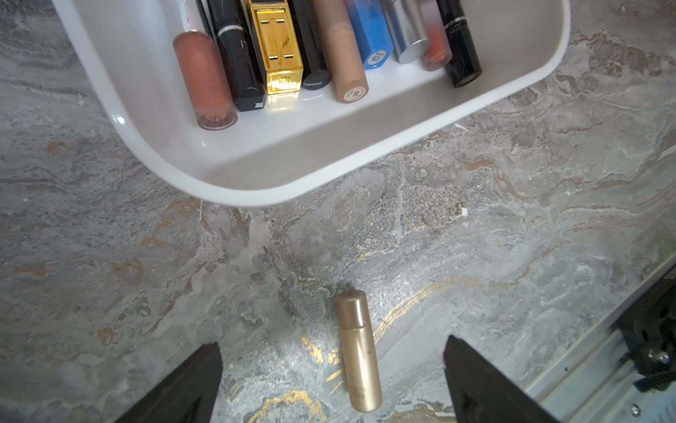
Question: What translation, in cm, carries the fingertip point onto the gold-beige tube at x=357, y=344? Express it along the camera axes: x right, y down, z forward.
Answer: (1.6, 2.2, 4.7)

